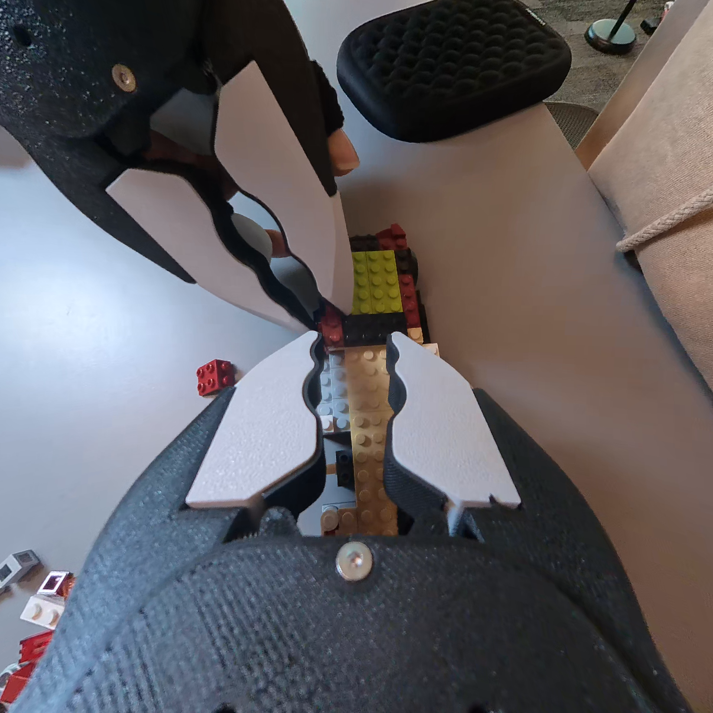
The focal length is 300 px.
Depth estimate for pixel (500, 479), please. [cm] Roughly is fine.
7
is pixel (681, 113) closer than 35 centimeters to the camera
True or false?
True
Which one is more distant from the lens: pixel (462, 54) or pixel (69, 435)?
pixel (462, 54)
Please tell me the depth of pixel (399, 488) as seen from the camera. [cm] Roughly is fine.
7
Roughly how far is pixel (399, 488) from pixel (74, 490) in the actual scene, in cm? Roughly is fine.
17
does the camera sit more than 10 centimeters from pixel (74, 490)
True or false?
True
How far is pixel (69, 435) located from pixel (500, 479), in cm? Roughly is fine.
20
If you measured straight from pixel (248, 319) to pixel (681, 113) with a ruler, what would you get, in cm? Roughly is fine.
25
